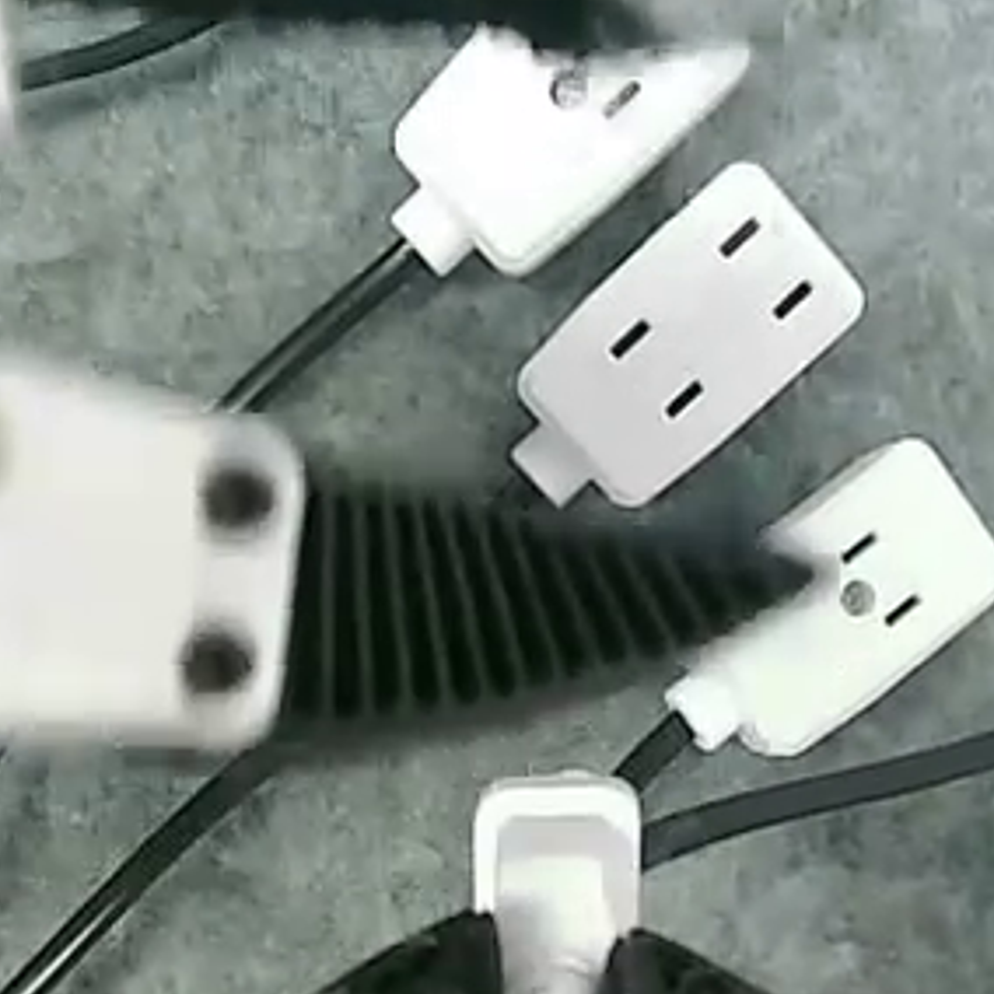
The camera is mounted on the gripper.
distance camera to the white plug at (733, 299):
23.4 cm
width of the white plug at (733, 299):
2.9 cm
